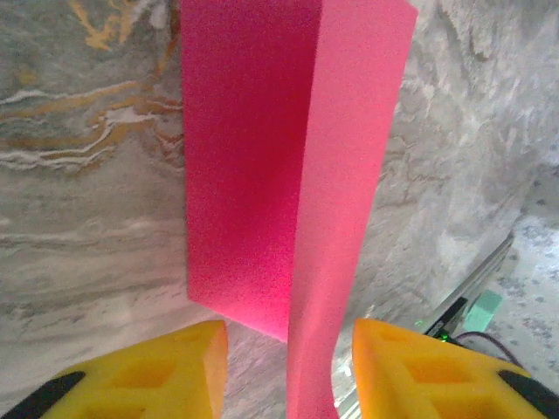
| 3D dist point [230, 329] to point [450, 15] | 16 centimeters |
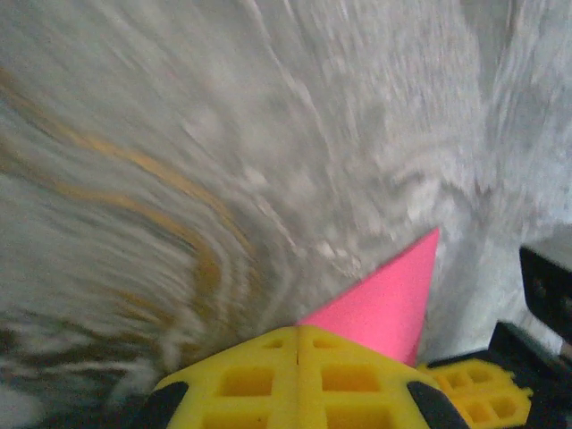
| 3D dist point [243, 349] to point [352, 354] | 2 centimeters |
